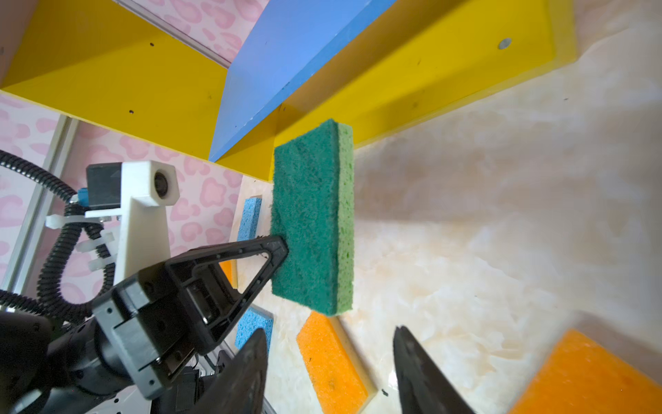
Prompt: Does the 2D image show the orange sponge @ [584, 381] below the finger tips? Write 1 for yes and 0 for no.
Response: 1

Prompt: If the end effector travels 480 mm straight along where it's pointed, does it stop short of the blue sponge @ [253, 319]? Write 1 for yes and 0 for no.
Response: 0

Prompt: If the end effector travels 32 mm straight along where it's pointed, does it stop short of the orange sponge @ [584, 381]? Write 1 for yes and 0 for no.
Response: 0

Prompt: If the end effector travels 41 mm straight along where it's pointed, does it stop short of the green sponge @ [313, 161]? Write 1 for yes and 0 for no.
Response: 1

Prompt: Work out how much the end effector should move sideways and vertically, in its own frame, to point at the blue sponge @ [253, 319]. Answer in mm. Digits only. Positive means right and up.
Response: [-143, -298]

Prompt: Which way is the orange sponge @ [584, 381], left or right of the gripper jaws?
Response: right

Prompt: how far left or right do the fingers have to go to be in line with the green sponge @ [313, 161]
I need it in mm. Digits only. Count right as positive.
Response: -9

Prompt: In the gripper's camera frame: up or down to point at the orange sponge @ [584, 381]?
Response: down

